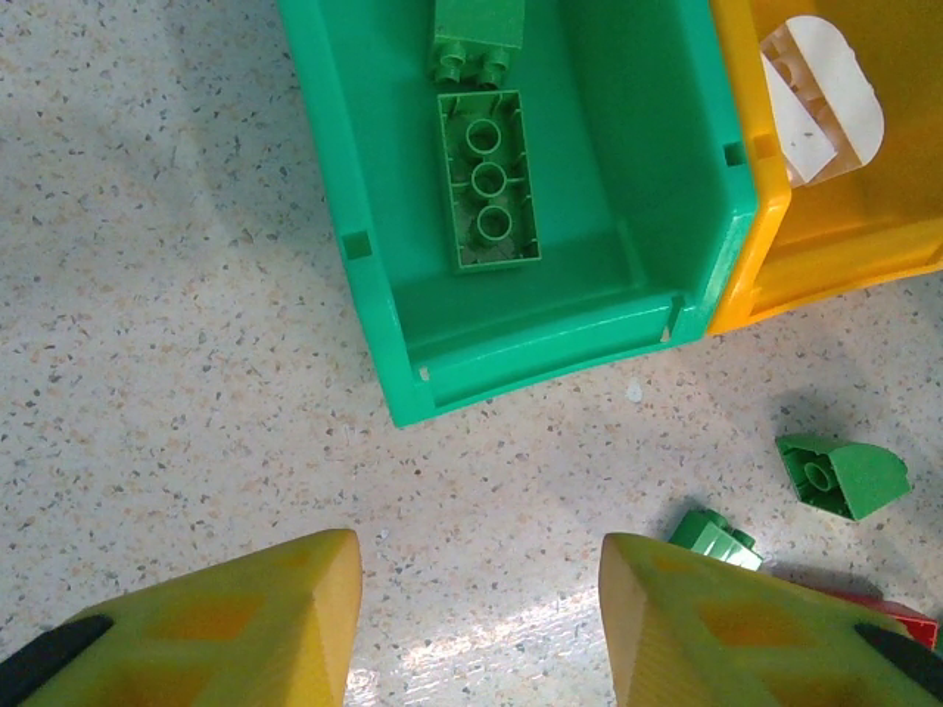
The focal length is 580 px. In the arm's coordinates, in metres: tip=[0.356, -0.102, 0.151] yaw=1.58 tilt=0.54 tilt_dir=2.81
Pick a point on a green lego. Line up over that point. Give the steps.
Green lego: pixel (849, 479)
Where the gripper would land: (415, 449)
Offset right in the image ≈ 0.170 m
Offset up in the image ≈ -0.013 m
Image right, in the arm's axes = (cos(yaw), sin(yaw)) = (cos(1.58), sin(1.58)) = (-0.009, 1.000)
Image up, in the arm's axes = (-sin(yaw), cos(yaw)) = (-1.000, -0.009)
Move = offset right × image right + offset up × image up = 0.170 × (-0.009, 1.000) + (-0.013) × (-1.000, -0.009) = (0.011, 0.170) m
New position = tip + move = (0.356, -0.102) + (0.011, 0.170) = (0.367, 0.068) m
Length of the move = √(0.011² + 0.170²) = 0.170 m
Lined up before moving (within 0.02 m)? 0.170 ≥ 0.02, so no
